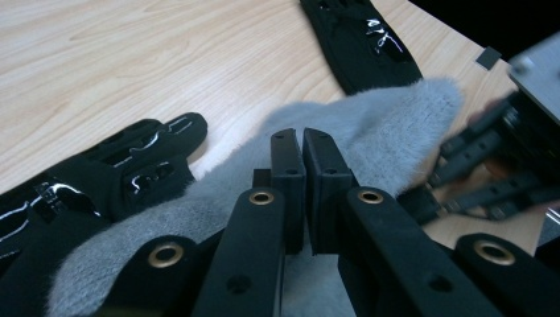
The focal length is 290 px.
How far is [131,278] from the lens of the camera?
2.10 inches

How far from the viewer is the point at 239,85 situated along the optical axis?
0.875ft

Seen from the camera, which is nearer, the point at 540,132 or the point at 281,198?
the point at 281,198

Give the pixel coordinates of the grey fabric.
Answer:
(390, 124)

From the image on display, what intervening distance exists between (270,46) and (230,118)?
0.104 meters

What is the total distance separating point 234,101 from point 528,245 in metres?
0.278

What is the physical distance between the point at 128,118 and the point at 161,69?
5.9 cm

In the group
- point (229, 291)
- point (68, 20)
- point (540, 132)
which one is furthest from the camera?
point (68, 20)

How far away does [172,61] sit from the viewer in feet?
0.875

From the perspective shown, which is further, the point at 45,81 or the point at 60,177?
the point at 45,81

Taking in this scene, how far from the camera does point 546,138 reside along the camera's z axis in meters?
0.159

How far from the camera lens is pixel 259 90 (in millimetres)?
268

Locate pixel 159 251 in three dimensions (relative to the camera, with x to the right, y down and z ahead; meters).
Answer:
(-0.026, 0.020, 0.060)

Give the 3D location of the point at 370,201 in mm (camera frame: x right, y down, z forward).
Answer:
(23, 11, 73)

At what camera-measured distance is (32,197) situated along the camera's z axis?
178mm

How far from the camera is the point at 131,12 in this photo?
289mm

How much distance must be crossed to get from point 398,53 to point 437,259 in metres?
0.310

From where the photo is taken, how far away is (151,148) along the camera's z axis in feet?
0.655
